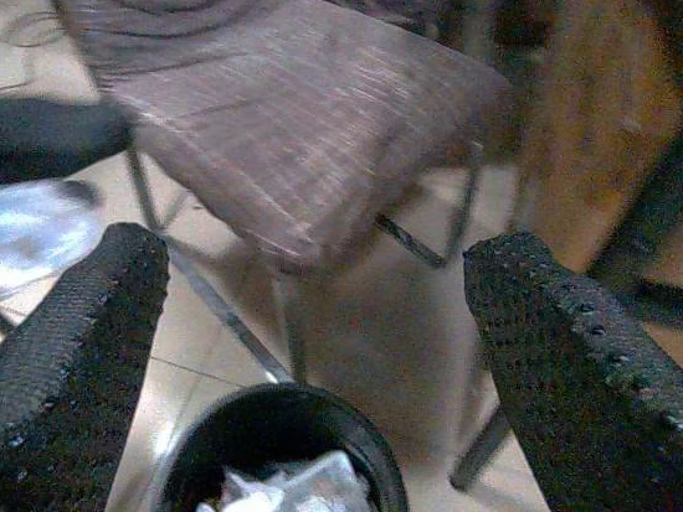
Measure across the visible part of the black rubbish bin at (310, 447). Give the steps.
Real size ≈ 21.9 cm
Edges: (175, 447), (389, 447)
Apparent size = 389 - 175 = 214 px
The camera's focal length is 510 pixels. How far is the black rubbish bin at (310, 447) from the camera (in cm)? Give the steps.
Distance = focal length × real size / apparent size = 510 × 21.9 / 214 = 52.2 cm
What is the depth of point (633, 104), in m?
0.38
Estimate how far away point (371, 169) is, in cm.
51.0
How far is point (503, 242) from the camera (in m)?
0.09
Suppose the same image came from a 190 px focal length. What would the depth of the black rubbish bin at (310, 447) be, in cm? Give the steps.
Distance = focal length × real size / apparent size = 190 × 21.9 / 214 = 19.4 cm
